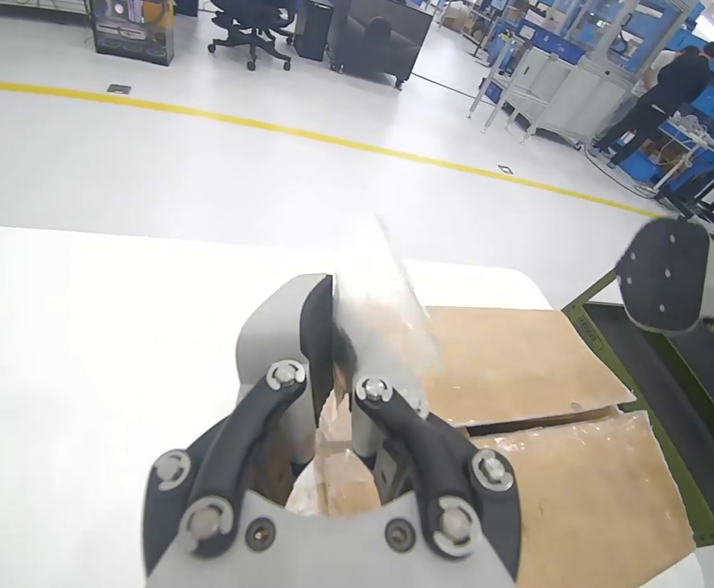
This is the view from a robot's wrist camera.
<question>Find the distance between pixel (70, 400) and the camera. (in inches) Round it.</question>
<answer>About 12 in.</answer>
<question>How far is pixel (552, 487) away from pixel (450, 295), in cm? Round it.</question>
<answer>About 40 cm.</answer>
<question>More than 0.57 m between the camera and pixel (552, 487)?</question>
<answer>No.</answer>
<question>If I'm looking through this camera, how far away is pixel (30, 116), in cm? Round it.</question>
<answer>About 141 cm.</answer>
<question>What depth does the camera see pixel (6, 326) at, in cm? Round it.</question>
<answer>About 32 cm.</answer>
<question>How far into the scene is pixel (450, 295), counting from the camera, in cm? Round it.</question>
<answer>About 61 cm.</answer>
